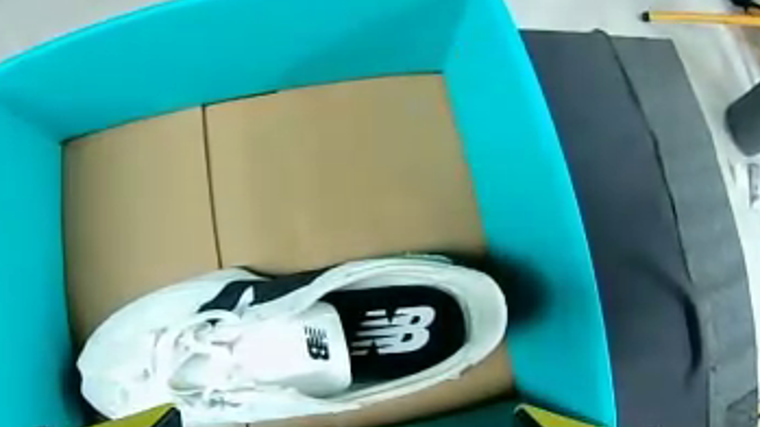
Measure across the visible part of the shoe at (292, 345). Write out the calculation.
Physical span ≈ 8.2 cm
Edge pixels: (286, 277), (299, 416)
Apparent span = sqrt((299 - 286)^2 + (416 - 277)^2) = 140 px
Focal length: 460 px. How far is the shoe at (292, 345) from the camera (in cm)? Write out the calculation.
Distance from the camera = focal length * physical span / apparent span = 460 * 8.2 / 140 = 26.9 cm
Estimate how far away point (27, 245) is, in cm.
29.0
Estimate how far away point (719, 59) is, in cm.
128.8
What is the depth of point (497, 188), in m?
0.32
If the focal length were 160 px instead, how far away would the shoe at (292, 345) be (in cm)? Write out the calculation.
Distance from the camera = focal length * physical span / apparent span = 160 * 8.2 / 140 = 9.4 cm
